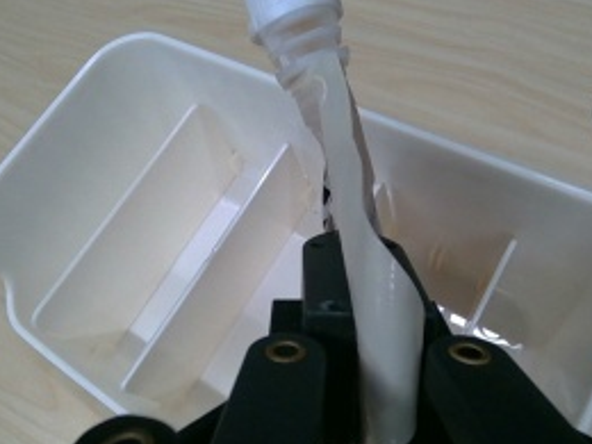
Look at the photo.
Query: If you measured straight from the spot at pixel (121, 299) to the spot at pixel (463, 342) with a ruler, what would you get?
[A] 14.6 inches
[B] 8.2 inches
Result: [B] 8.2 inches
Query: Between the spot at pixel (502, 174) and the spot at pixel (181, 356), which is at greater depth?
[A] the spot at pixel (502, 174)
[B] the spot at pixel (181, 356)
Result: [B] the spot at pixel (181, 356)
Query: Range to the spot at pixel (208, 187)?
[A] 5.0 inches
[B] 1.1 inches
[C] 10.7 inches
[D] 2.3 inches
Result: [C] 10.7 inches
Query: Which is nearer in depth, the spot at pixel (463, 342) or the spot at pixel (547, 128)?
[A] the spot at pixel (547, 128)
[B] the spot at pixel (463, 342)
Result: [B] the spot at pixel (463, 342)
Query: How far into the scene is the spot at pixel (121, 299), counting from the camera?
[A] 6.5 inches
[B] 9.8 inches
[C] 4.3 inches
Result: [B] 9.8 inches
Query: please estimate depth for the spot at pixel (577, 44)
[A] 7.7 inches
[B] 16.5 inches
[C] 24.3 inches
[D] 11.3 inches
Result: [D] 11.3 inches
